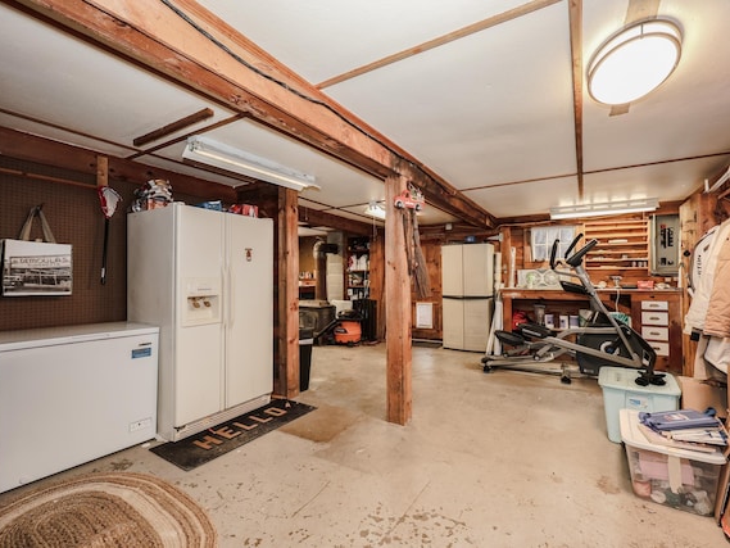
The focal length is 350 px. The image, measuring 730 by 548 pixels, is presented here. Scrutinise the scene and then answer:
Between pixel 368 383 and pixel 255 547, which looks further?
pixel 368 383

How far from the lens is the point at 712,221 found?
3.22 metres

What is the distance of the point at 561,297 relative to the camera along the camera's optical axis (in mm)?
4979

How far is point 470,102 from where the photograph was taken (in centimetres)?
202

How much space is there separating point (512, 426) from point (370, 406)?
4.30 ft

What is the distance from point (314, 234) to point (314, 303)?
1831 millimetres

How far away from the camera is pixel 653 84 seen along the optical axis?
1.53 metres

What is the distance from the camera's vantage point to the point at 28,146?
2.59 m

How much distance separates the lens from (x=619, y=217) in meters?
5.24

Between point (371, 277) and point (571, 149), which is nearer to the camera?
point (571, 149)

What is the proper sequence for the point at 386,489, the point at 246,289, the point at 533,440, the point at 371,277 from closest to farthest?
the point at 386,489 < the point at 533,440 < the point at 246,289 < the point at 371,277

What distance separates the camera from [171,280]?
280cm

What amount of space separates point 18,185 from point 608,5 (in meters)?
3.72

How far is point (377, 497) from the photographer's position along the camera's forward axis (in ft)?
6.68

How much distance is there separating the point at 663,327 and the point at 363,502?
4.73 metres

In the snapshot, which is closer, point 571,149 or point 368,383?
point 571,149

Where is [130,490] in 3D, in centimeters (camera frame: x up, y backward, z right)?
(-130, -218, -140)

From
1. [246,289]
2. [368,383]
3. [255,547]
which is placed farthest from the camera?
[368,383]

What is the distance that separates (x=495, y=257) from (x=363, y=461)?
4.56m

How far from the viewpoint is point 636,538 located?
5.44 feet

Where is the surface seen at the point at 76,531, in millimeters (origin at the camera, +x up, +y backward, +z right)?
(-1302, -1848, -1453)

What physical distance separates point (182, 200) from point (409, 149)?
7.67 ft

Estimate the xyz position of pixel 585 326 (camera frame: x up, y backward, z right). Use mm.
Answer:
(-624, -4052, 2623)
